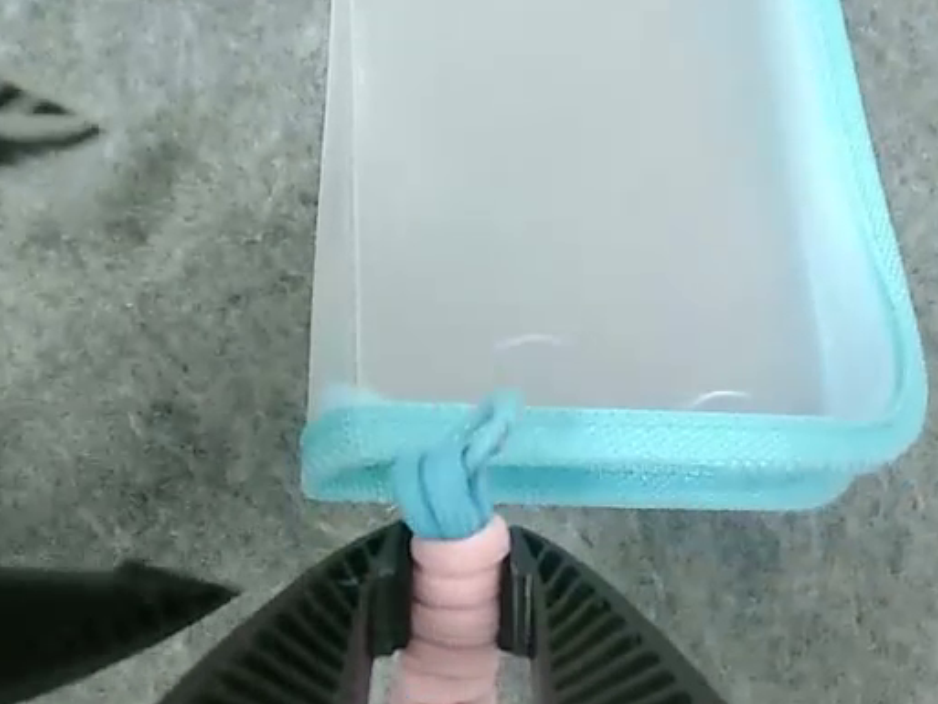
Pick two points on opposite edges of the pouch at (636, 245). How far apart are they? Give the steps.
Actual size ≈ 15.8 cm
Opposite edges: (317, 245), (896, 245)
Size in the image = 896 − 317 = 579 px
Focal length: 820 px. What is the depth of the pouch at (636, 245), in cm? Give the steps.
Distance from the camera = focal length × actual size ÷ size in the image = 820 × 15.8 ÷ 579 = 22.4 cm
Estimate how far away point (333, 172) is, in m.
0.227
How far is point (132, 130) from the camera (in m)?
0.219
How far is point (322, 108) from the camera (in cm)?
22.7
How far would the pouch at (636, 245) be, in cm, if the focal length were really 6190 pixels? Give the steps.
Distance from the camera = focal length × actual size ÷ size in the image = 6190 × 15.8 ÷ 579 = 168.9 cm
